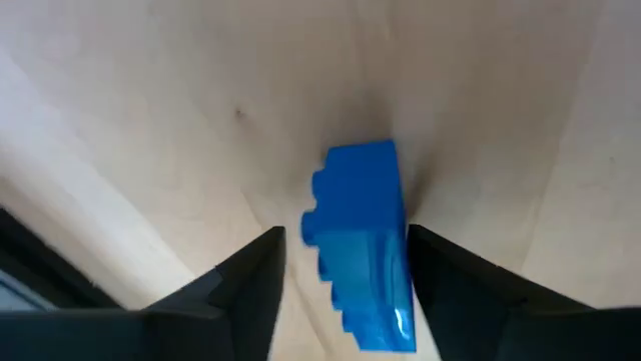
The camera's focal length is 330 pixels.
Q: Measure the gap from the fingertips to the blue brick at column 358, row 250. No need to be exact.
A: 0.03 metres
